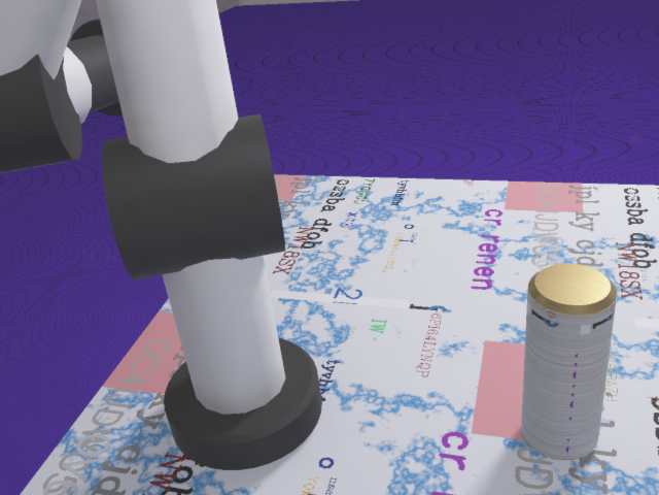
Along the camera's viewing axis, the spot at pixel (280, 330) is 66 cm out.
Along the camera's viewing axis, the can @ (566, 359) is 45 cm out.
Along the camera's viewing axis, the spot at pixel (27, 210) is 264 cm out.
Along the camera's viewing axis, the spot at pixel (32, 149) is 46 cm out.
